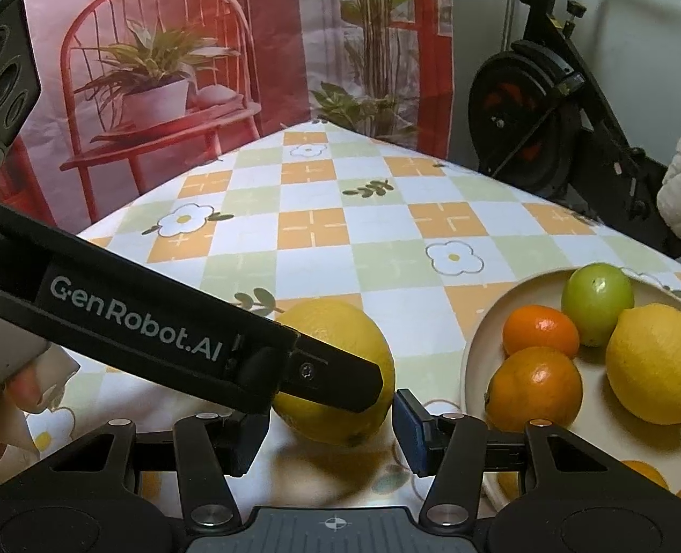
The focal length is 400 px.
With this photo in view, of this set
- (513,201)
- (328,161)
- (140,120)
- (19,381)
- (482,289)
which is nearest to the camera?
(19,381)

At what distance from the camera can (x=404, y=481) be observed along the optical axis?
0.523 ft

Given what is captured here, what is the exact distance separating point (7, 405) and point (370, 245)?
251 mm

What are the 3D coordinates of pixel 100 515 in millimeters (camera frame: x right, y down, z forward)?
(-38, 37, 46)

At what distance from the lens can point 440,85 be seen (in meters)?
0.929

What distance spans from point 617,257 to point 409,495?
10.22 inches

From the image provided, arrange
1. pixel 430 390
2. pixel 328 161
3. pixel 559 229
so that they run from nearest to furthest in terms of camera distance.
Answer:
pixel 430 390 < pixel 559 229 < pixel 328 161

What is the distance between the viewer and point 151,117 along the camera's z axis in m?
0.736

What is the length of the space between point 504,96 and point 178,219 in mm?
1085

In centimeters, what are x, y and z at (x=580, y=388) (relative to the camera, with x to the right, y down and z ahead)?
(10.4, 4.6, 14.5)

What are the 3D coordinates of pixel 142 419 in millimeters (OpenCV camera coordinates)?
(-109, 77, 190)

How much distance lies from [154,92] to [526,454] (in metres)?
0.874

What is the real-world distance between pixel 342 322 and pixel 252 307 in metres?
0.125

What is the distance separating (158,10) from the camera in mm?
605

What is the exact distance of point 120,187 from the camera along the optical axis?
78.9 centimetres

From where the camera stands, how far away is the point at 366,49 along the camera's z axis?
0.822 meters

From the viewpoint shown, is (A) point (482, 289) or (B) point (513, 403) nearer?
(B) point (513, 403)

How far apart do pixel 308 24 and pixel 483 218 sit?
2.241 ft

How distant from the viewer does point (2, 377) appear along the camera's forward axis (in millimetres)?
89

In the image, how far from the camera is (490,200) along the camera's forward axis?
34.4 centimetres

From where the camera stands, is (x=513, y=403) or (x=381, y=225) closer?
(x=513, y=403)

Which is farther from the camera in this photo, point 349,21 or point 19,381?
point 349,21

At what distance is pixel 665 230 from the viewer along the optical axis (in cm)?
68.4
